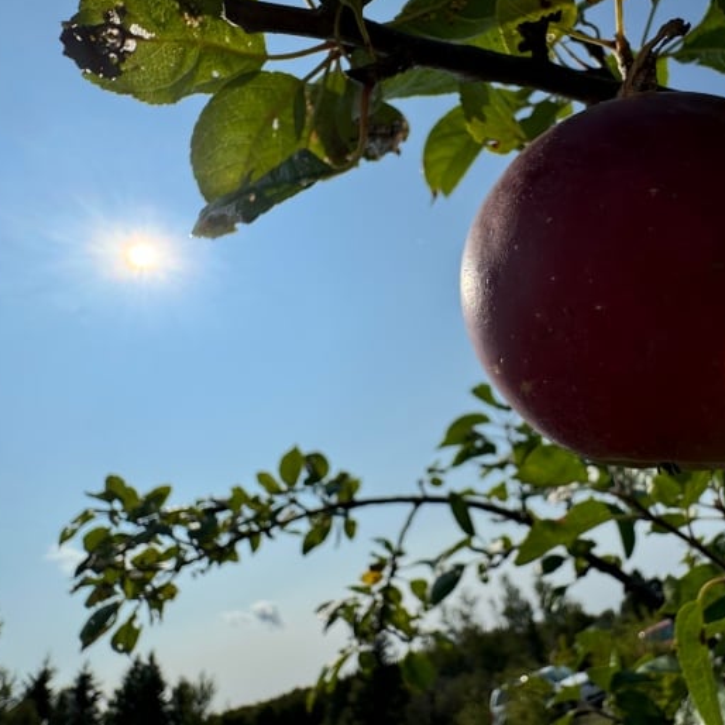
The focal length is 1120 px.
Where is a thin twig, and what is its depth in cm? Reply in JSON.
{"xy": [490, 64], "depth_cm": 22.0}
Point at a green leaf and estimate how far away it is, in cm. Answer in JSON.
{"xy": [154, 20], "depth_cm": 23.6}
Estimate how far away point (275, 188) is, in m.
0.24
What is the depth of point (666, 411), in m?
0.19
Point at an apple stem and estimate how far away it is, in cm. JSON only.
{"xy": [650, 59], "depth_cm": 23.0}
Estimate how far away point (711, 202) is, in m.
0.19
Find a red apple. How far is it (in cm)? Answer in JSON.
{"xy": [677, 288], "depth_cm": 18.6}
